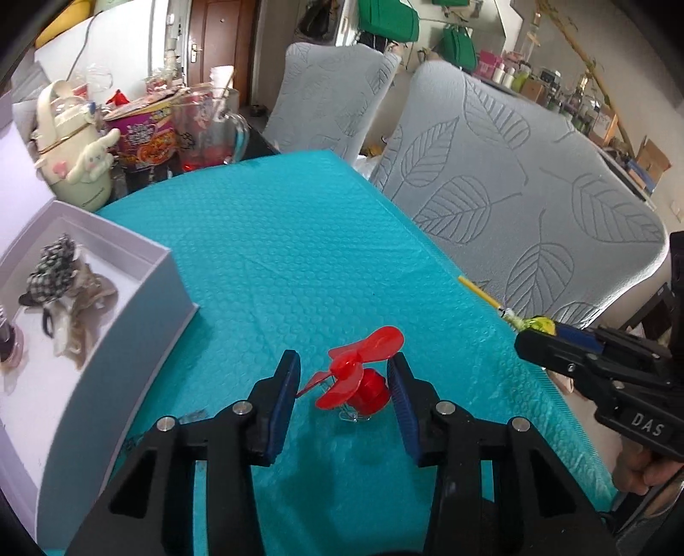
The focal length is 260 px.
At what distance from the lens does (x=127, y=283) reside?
160 mm

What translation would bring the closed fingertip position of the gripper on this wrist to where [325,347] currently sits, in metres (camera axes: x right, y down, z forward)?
(-0.009, 0.002, 0.034)

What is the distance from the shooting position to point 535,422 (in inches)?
5.58

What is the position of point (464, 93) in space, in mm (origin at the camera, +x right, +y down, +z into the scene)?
(181, -286, 272)

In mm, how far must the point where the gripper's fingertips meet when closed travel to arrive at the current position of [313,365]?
33

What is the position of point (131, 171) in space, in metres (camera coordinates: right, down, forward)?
(-0.321, -0.182, 0.276)

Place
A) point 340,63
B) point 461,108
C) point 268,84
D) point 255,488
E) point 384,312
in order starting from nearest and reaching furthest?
point 255,488 → point 384,312 → point 461,108 → point 340,63 → point 268,84

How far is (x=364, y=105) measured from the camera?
45.6cm

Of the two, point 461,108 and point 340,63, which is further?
point 340,63

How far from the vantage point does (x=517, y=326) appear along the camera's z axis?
12.9cm

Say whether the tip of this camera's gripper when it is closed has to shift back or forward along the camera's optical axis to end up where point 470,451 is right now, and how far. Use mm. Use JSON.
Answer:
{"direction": "back", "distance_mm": 75}

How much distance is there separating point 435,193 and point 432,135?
8.9 cm

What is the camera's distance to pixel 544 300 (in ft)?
0.86

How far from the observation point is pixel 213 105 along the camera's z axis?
20.4 cm

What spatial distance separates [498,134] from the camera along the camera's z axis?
0.883ft

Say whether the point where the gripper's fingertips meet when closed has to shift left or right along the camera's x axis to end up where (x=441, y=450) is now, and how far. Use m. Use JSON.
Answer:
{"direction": "right", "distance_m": 0.030}

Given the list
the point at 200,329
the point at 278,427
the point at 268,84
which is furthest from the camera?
the point at 268,84

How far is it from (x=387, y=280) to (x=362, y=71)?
539 mm

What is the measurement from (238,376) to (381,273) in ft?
0.43

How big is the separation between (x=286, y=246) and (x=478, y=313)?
0.548 ft

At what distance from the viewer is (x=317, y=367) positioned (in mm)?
156

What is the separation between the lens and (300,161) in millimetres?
278

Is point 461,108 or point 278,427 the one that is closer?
point 278,427

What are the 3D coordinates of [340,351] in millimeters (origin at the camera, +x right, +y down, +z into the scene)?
(0, 27, 114)

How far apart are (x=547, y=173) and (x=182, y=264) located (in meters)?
0.42

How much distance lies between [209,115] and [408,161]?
0.918 ft

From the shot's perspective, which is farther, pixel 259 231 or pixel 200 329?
pixel 259 231
